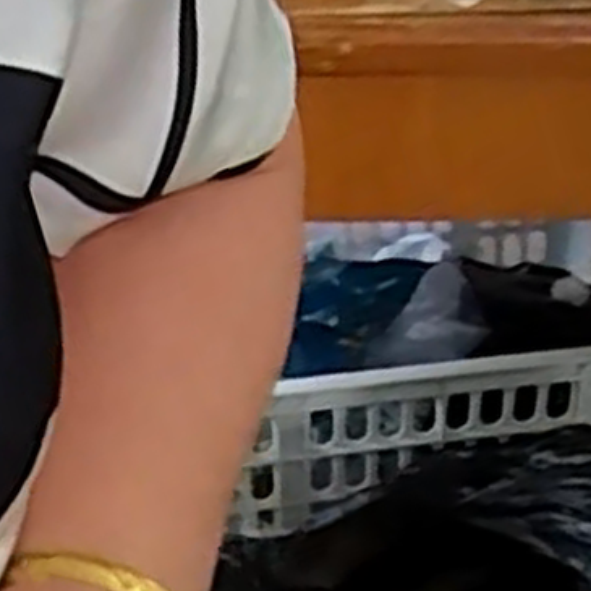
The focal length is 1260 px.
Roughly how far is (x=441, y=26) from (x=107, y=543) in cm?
39.4

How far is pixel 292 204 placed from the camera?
14.80 inches

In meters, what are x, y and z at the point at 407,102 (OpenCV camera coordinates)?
(0.057, -0.098, 0.656)

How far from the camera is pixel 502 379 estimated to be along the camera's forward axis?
0.934 meters

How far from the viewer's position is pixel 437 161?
669mm

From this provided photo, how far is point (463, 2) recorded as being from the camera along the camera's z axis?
0.632 m

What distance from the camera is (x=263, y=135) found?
35.1 centimetres

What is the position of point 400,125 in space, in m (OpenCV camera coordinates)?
(0.054, -0.088, 0.667)

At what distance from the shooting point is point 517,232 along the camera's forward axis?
124.2 centimetres

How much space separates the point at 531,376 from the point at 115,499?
0.672 meters

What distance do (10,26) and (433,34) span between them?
439mm

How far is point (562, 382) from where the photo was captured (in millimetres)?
949

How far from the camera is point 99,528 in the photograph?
29.4 cm

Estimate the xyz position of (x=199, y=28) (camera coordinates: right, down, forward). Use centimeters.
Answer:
(-2.3, -6.5, 30.8)

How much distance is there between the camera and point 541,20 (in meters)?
0.630
